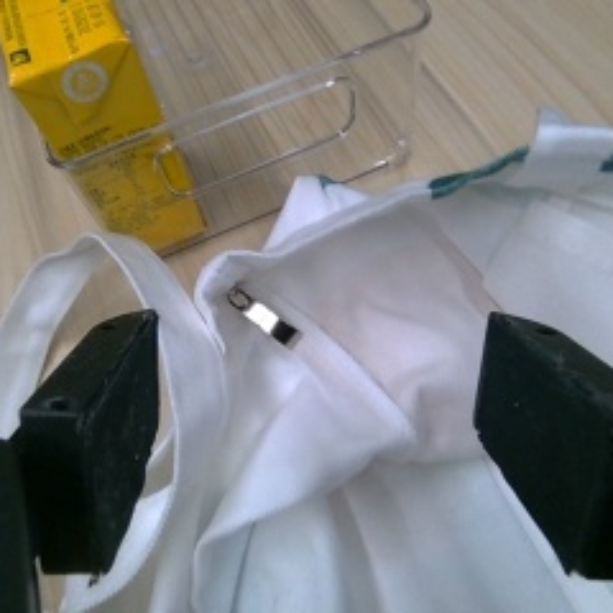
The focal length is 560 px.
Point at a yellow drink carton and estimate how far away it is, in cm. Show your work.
Location: (80, 80)
Edges: (44, 140), (152, 94)
Size in pixels = √((152 - 44)² + (140 - 94)²) = 117 px
Physical size ≈ 4.0 cm
Depth = focal length × physical size / size in pixels = 560 × 4.0 / 117 = 19.1 cm
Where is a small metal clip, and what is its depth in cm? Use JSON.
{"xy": [256, 312], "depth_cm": 21.8}
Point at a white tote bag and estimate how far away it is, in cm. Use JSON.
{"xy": [328, 504], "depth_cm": 19.3}
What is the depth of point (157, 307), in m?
0.18
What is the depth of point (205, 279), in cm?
19.0
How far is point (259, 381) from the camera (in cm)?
21.3
